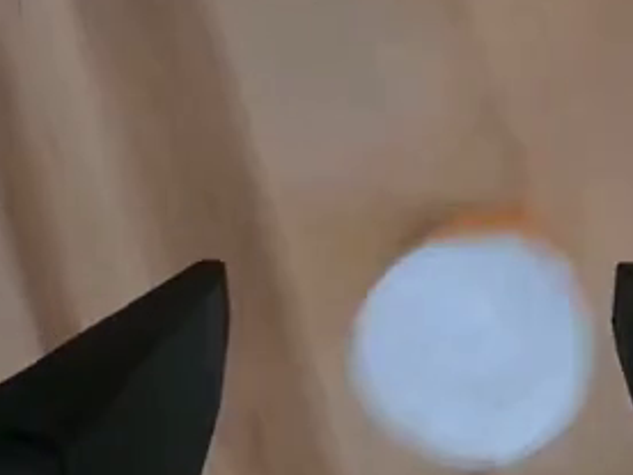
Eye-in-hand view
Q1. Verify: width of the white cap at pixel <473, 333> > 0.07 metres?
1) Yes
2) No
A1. 2) No

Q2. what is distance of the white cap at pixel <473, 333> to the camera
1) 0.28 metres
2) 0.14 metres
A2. 2) 0.14 metres

